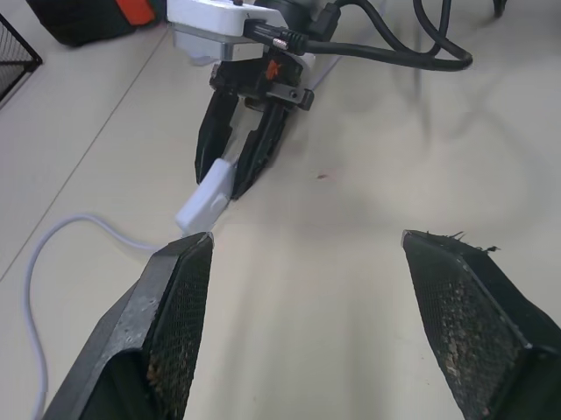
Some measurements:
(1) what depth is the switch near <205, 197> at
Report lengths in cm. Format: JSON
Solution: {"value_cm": 23.8}
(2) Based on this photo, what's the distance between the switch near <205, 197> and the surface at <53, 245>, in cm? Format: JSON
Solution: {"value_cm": 14.8}
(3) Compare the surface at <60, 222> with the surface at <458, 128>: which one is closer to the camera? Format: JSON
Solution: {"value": "surface at <458, 128>"}
